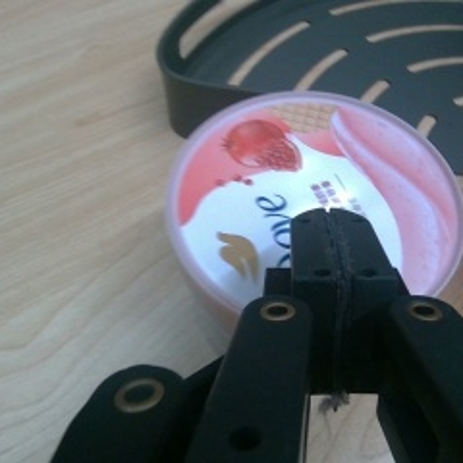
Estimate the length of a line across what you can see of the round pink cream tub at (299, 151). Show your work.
True size ≈ 9.1 cm
Opposite edges: (169, 225), (452, 177)
Size in the image = √((452 − 169)² + (225 − 177)²) = 287 px
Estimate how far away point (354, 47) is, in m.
0.295
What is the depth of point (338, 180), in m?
0.144
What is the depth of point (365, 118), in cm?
15.4
